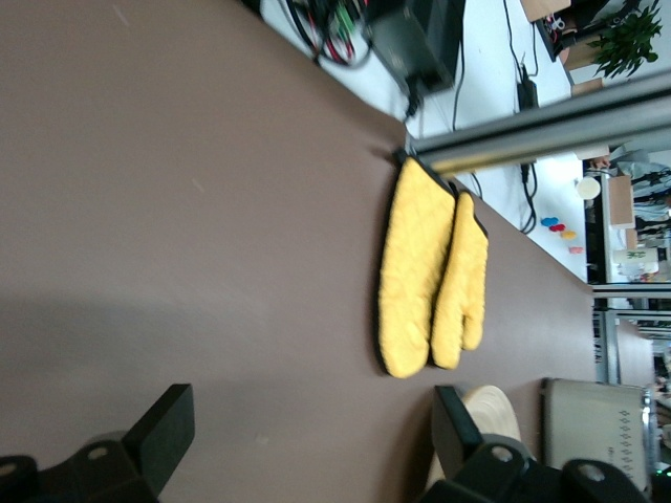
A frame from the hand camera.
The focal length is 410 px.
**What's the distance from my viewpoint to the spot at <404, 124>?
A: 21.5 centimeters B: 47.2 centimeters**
B

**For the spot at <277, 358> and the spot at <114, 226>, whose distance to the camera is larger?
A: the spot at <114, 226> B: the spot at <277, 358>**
B

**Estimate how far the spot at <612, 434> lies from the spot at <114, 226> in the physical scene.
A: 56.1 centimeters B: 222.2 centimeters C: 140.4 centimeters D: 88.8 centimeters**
D

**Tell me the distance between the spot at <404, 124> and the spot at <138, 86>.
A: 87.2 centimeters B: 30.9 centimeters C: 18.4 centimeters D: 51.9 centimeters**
B

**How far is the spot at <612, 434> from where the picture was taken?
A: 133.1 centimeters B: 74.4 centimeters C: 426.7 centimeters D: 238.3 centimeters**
B

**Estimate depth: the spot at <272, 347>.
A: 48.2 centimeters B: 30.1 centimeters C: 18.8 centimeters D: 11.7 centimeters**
B

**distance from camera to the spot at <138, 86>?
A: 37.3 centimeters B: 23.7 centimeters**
B

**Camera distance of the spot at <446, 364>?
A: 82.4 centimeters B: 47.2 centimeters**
B

